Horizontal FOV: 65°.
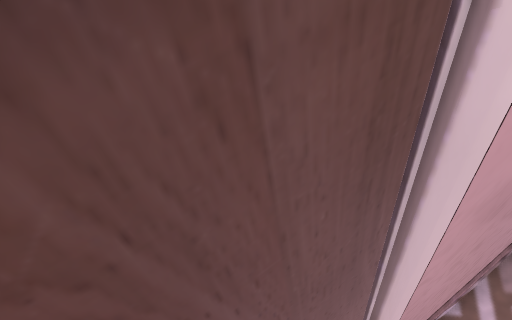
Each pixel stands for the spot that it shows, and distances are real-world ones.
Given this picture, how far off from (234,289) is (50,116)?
0.136m

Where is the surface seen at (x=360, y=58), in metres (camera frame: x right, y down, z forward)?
(0.036, -0.035, 0.138)

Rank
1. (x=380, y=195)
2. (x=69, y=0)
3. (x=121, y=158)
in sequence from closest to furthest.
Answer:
(x=69, y=0)
(x=121, y=158)
(x=380, y=195)

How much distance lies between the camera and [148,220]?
0.408ft

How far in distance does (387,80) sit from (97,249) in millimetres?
121

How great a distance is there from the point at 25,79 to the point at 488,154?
0.268m

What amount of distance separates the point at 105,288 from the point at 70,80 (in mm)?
79

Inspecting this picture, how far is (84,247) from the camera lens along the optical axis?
115 mm

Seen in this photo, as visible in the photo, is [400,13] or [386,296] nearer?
[400,13]

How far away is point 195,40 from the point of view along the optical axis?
0.308 ft

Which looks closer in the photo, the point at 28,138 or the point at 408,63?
the point at 28,138

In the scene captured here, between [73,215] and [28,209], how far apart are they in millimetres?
12

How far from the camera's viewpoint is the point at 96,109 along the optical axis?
0.090 m

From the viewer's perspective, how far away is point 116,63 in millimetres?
86

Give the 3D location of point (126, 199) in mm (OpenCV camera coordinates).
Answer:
(-36, 11, 113)

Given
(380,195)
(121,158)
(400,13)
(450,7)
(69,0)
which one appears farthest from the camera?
(380,195)

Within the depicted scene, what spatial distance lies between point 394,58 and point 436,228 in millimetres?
201

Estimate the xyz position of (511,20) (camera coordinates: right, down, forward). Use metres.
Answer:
(0.100, -0.055, 0.158)

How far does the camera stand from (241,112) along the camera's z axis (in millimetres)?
119

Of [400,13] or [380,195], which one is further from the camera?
[380,195]

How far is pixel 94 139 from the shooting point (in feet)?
0.310

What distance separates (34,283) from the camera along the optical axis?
4.42 inches

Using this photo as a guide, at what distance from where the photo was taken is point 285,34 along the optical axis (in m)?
0.110
